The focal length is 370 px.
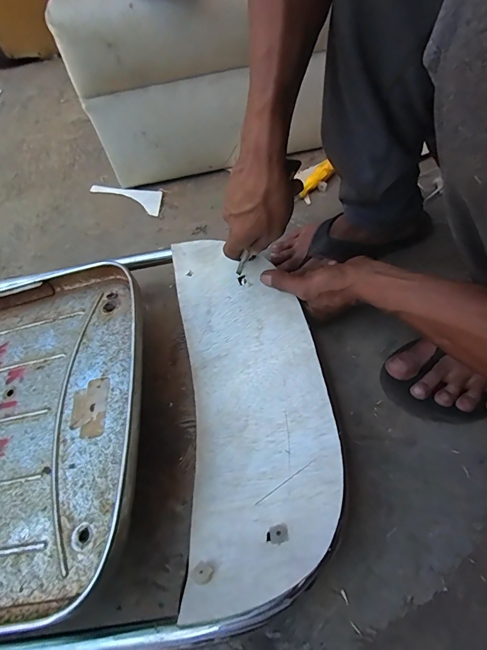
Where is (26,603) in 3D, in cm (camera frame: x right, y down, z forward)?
(-18.2, 23.4, 31.3)

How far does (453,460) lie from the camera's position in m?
0.392

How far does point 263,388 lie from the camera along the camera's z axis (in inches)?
17.16

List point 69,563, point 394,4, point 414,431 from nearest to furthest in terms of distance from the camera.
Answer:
point 394,4
point 69,563
point 414,431

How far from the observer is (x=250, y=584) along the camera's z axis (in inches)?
11.74

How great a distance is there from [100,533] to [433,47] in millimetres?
421

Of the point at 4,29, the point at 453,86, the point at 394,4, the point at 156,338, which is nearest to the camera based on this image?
the point at 453,86

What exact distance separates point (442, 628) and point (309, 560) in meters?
0.143

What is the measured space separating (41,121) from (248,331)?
0.858 meters

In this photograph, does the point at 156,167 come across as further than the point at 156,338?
Yes

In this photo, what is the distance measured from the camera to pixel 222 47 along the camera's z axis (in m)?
0.569

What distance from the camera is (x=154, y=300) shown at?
565mm

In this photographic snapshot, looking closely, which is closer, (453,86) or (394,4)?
(453,86)

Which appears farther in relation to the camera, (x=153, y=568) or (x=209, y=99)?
(x=209, y=99)

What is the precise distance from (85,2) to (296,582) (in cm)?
74.1

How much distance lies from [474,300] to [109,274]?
0.428 meters

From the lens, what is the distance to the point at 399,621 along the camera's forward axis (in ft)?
1.084

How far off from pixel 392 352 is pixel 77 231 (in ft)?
1.866

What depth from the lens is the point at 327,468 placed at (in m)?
0.355

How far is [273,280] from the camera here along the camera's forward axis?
465 mm

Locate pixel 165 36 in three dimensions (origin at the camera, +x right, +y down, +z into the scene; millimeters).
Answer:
(-116, -428, 548)

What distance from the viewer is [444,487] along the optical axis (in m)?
0.379

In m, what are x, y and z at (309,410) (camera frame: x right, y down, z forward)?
(0.072, 0.093, 0.399)
